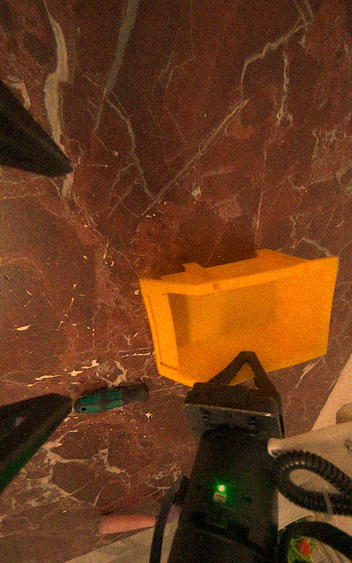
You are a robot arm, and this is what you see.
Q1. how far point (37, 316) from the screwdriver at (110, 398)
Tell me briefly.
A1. 13.7 cm

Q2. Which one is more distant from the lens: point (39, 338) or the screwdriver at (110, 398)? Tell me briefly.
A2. The screwdriver at (110, 398) is more distant.

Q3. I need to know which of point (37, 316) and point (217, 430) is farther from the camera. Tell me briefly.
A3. Point (37, 316) lies farther out.

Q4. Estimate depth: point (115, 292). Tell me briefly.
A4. Maybe 25.4 cm.

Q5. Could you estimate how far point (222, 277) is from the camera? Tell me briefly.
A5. It's roughly 20.6 cm from the lens.

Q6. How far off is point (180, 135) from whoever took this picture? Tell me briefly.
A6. It's 20.7 cm away.

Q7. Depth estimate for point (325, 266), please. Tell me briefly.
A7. Roughly 22.0 cm.

